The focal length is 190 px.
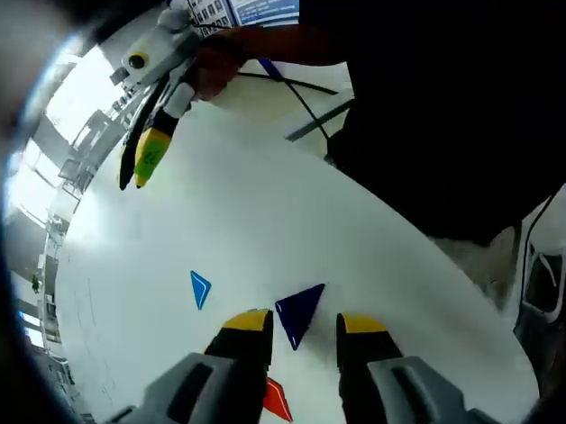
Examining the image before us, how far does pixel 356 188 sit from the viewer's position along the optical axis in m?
0.169

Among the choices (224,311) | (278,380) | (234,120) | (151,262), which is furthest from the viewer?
(234,120)

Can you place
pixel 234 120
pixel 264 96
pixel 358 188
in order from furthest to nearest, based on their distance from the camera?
pixel 264 96 → pixel 234 120 → pixel 358 188

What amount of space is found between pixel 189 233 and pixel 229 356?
164mm

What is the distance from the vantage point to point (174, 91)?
129 millimetres

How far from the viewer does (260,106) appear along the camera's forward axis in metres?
1.470

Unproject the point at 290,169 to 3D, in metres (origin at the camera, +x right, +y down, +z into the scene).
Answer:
(0.008, -0.044, 0.196)

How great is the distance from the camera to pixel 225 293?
15.4 cm

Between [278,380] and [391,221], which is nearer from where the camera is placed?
[278,380]

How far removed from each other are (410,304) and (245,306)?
0.138 meters

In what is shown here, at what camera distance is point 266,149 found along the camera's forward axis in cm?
22.0

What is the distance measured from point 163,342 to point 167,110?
0.236 m

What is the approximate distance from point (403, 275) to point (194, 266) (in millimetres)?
195

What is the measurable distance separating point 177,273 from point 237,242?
0.267 ft

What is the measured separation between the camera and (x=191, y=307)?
155 mm

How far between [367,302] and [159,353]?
0.757 ft

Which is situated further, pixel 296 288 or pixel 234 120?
pixel 234 120

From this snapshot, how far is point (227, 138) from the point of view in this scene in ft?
0.829

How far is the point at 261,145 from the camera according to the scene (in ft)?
0.740

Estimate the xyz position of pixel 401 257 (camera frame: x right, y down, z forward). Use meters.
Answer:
(0.098, 0.036, 0.132)

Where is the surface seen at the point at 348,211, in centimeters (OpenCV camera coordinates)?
(5.8, -0.1, 16.1)

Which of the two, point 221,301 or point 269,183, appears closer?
point 221,301

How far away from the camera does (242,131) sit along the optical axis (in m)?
0.250
